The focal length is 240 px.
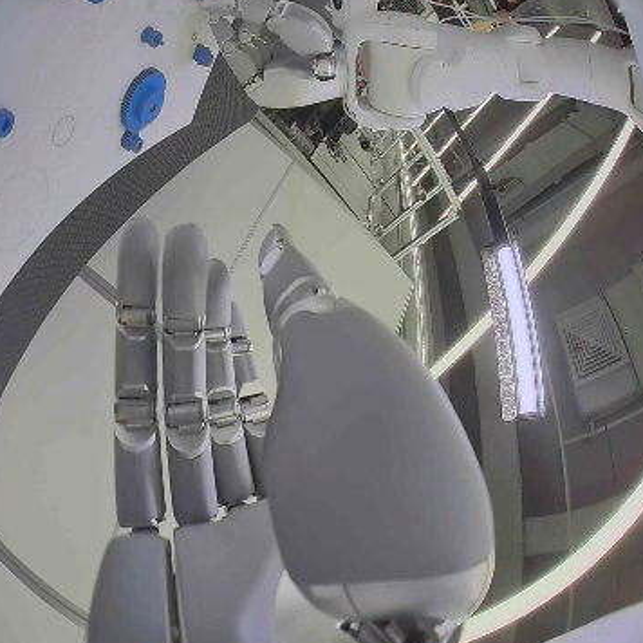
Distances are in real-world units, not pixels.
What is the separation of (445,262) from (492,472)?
6.830ft

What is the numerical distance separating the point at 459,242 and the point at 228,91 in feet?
10.400

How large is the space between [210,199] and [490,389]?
7.740 ft

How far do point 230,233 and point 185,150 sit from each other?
2.618ft

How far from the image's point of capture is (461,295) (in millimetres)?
2500

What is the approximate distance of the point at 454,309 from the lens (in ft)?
8.239

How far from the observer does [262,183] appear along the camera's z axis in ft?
3.918

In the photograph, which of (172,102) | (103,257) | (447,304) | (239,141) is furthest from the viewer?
(447,304)

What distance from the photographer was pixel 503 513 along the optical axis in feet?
4.312

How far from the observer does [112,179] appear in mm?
221

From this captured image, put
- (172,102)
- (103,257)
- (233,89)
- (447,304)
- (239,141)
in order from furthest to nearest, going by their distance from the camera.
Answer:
(447,304)
(239,141)
(103,257)
(233,89)
(172,102)

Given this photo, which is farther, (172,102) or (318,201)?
(318,201)

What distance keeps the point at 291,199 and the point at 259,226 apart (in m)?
0.207

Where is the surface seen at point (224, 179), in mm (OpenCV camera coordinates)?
(-466, -576, 1088)

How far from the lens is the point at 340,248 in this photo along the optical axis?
1311mm

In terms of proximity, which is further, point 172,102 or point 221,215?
point 221,215

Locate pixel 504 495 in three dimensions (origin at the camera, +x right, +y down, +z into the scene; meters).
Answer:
(1.421, 1.001, 1.369)

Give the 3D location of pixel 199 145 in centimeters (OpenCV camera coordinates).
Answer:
(-24.6, -30.3, 42.6)

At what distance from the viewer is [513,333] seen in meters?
0.503

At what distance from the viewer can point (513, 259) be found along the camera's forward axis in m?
0.533

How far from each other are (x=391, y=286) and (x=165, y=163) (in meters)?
1.269

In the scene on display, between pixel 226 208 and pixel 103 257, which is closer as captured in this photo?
pixel 103 257

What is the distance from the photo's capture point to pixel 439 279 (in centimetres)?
289.3
